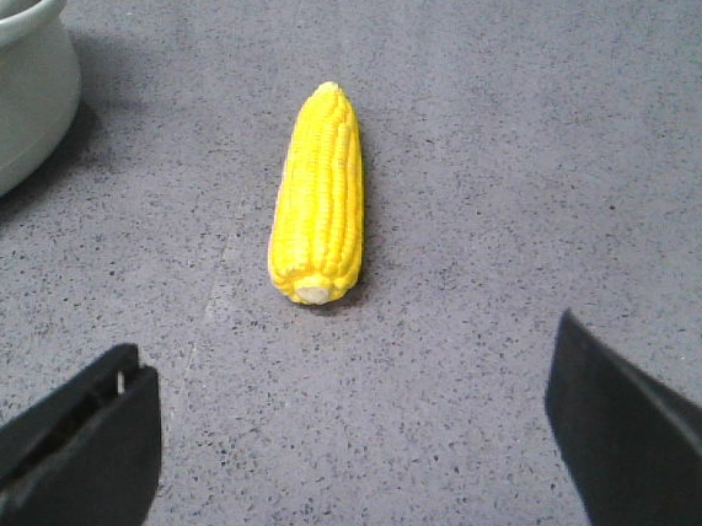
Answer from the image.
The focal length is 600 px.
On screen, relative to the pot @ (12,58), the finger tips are lower.
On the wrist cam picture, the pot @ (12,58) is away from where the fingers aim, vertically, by 3.3 cm up.
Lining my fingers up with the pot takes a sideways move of 19.0 cm left.
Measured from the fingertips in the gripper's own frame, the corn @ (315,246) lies 1.6 cm left, 5.3 cm down and 18.9 cm forward.
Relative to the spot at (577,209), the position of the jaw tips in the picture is lower.
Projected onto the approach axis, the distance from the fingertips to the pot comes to 25.8 cm.
